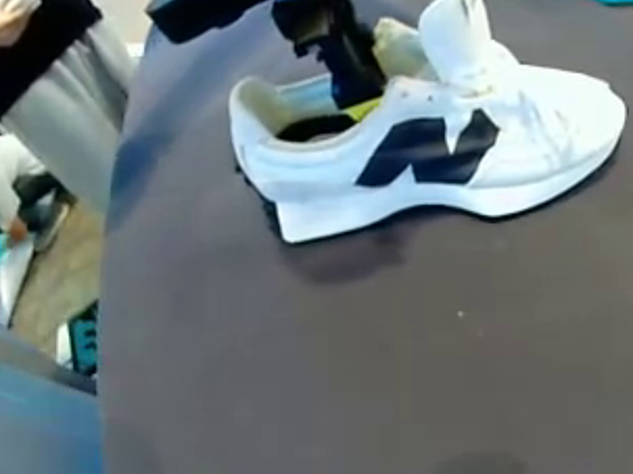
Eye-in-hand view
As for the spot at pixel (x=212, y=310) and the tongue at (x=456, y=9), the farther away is the spot at pixel (x=212, y=310).
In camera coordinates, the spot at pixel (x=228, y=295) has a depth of 34.8 cm.
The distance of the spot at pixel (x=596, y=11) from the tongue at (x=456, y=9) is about 35.9 cm.
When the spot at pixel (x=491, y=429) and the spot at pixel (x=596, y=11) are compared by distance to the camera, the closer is the spot at pixel (x=491, y=429).
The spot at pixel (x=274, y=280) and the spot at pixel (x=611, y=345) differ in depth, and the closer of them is the spot at pixel (x=611, y=345).
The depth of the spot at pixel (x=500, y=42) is 41.2 cm.
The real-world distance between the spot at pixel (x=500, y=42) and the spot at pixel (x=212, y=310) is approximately 38.9 cm.
